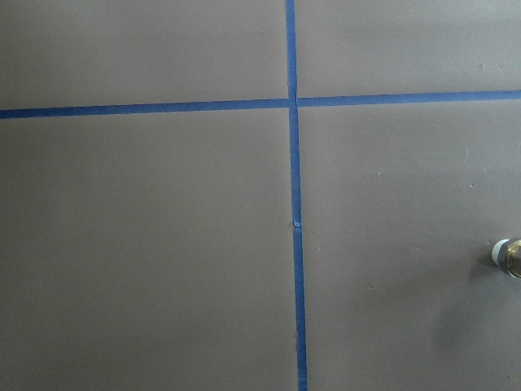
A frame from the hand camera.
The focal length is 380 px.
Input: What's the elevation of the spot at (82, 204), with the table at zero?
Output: 0mm
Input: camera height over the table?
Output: 411mm
